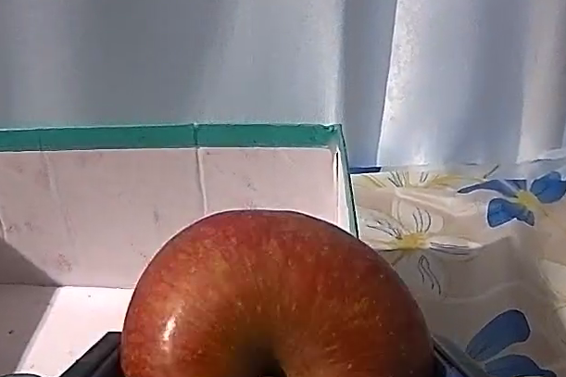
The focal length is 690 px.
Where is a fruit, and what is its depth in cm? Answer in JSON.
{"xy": [277, 355], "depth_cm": 11.1}
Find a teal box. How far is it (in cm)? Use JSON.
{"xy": [25, 233], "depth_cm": 40.6}
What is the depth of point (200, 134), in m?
0.370
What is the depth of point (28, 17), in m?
0.463
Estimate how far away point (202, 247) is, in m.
0.119
